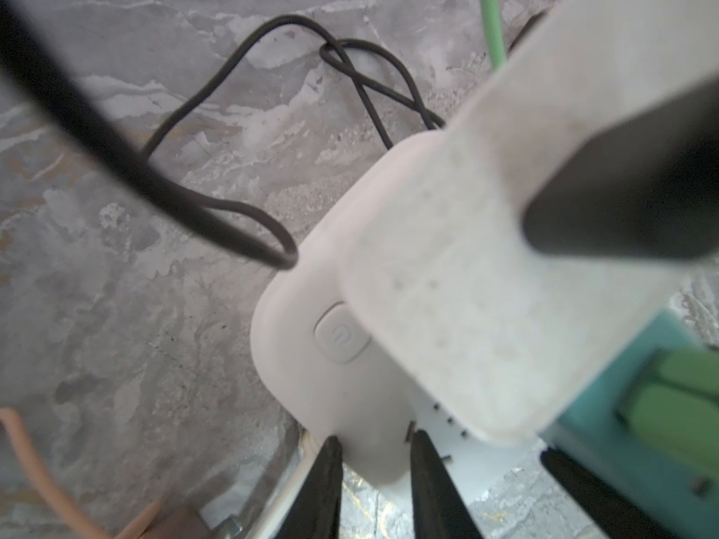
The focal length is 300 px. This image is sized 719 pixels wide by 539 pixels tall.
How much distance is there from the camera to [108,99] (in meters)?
0.12

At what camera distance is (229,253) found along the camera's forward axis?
122 millimetres

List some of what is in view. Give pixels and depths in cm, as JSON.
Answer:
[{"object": "socket", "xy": [297, 326], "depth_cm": 9.4}]

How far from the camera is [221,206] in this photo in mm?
122

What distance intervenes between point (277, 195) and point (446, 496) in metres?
0.11

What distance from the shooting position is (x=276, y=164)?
0.409 feet

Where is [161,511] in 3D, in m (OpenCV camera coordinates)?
(-0.075, 0.086, 0.118)

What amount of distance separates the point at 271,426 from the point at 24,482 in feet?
0.28

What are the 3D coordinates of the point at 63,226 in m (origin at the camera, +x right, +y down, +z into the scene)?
(-0.106, -0.015, 0.116)

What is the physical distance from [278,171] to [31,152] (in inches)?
3.33

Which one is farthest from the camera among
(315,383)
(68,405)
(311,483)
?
(68,405)

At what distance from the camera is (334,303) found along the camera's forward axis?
94mm

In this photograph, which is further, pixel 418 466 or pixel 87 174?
pixel 87 174

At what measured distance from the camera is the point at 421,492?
72 mm

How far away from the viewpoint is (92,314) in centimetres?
11.6

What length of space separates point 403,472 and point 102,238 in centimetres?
13.3

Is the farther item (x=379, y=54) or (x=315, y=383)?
(x=379, y=54)

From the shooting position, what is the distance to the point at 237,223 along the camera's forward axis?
122mm
